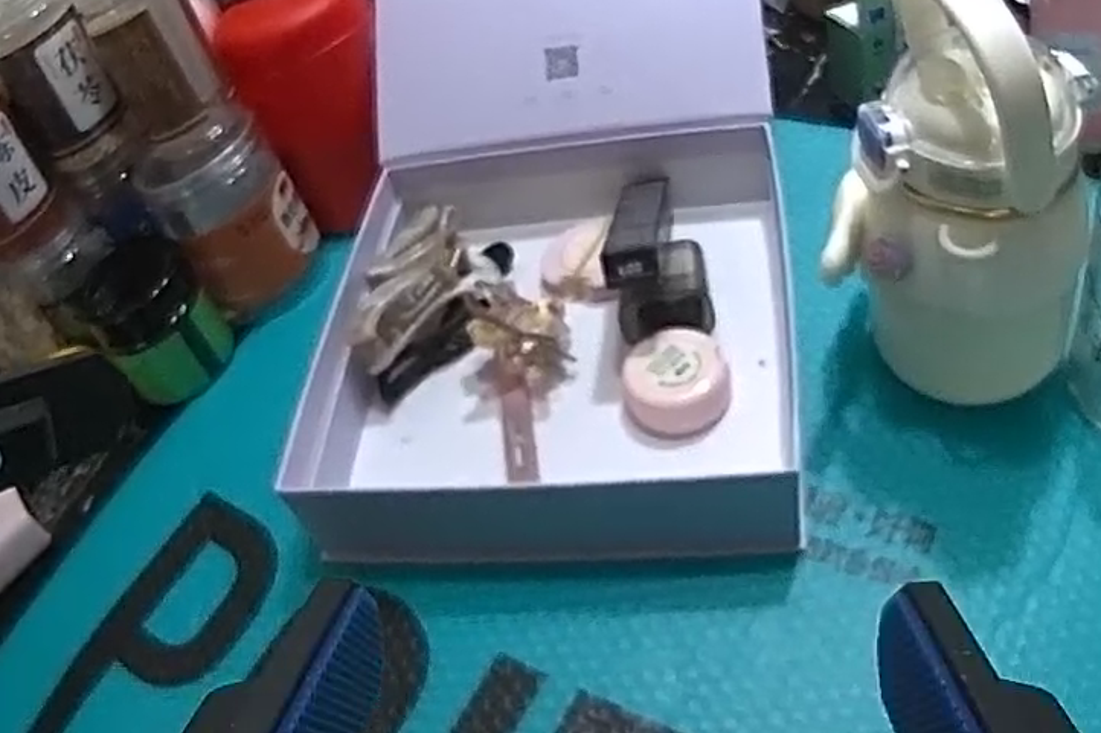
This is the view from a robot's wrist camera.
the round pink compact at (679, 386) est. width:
4.9 centimetres.
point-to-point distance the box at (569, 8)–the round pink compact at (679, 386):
22.6 centimetres.
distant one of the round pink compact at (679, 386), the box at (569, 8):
The box.
